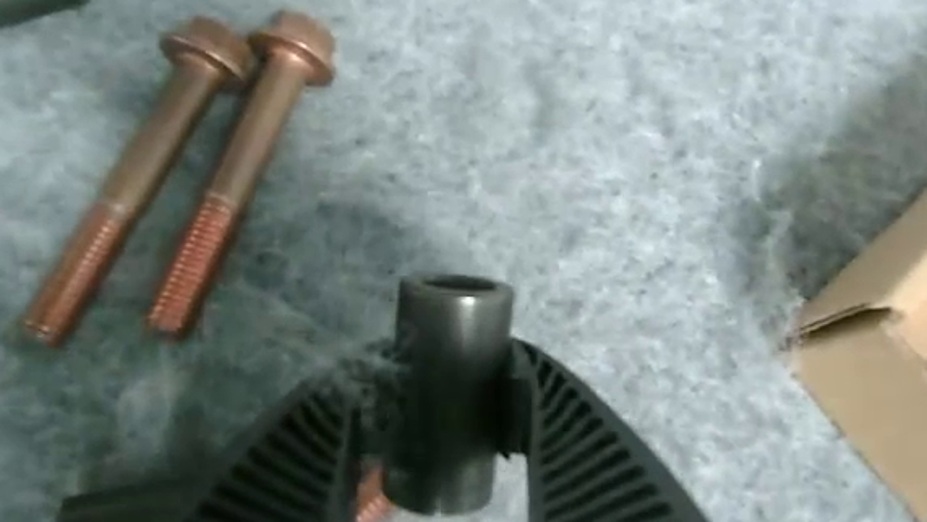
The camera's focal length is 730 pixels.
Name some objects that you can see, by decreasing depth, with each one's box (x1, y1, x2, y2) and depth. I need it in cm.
copper bolt: [149, 11, 334, 336]; 15.6 cm
copper bolt: [24, 18, 254, 345]; 15.1 cm

